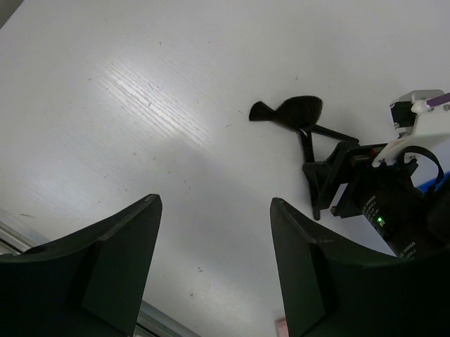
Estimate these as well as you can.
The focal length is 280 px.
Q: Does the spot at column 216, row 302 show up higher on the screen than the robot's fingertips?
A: No.
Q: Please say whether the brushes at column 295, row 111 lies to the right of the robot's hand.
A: Yes.
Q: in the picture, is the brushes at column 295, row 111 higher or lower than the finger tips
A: Higher.
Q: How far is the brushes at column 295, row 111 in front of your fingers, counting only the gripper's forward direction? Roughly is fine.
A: 22 centimetres.
